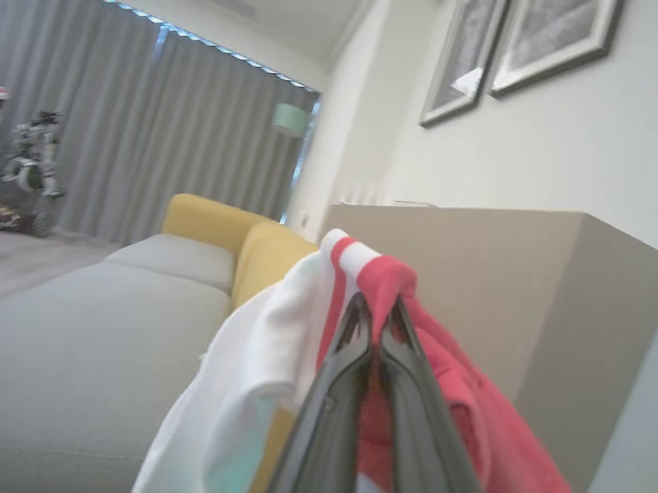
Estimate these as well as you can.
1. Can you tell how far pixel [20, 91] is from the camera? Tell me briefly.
Measured from the camera, pixel [20, 91] is 3.16 m away.
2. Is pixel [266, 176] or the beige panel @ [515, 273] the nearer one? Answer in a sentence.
Measured from the camera, the closer of pixel [266, 176] and the beige panel @ [515, 273] is the beige panel @ [515, 273].
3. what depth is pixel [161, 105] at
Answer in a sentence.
The estimated depth of pixel [161, 105] from the camera is 3.41 m.
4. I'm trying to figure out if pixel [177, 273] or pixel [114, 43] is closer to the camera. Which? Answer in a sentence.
Pixel [177, 273] and pixel [114, 43] differ in depth, and the closer of them is pixel [177, 273].
